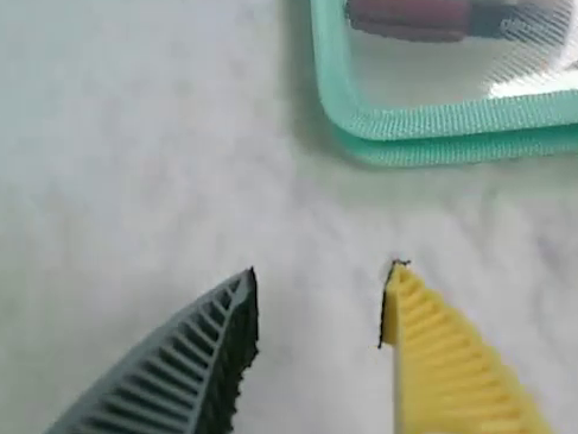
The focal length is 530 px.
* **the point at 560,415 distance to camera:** 149 millimeters
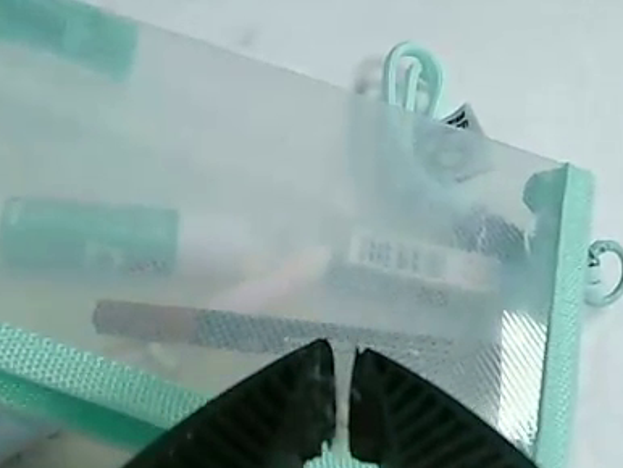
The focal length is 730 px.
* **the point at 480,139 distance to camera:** 283 millimeters
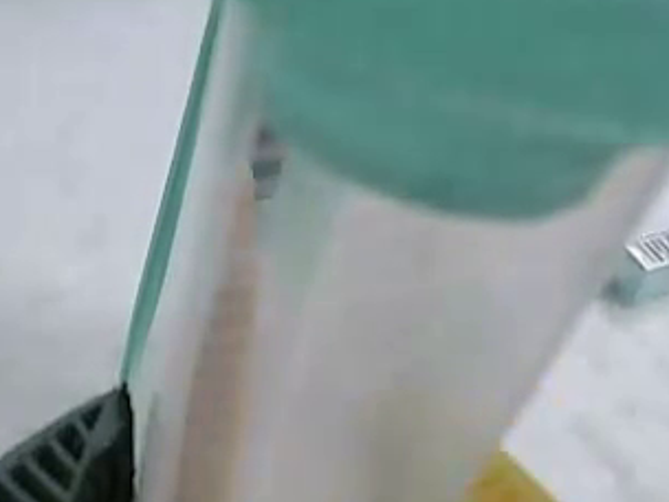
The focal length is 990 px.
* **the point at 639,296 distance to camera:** 337 millimeters
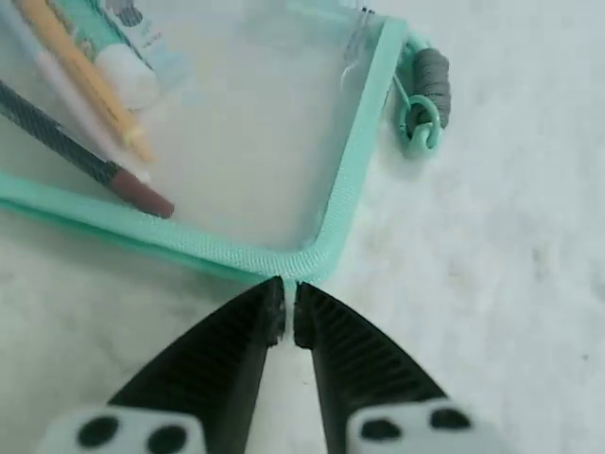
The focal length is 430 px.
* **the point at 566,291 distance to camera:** 173 millimeters
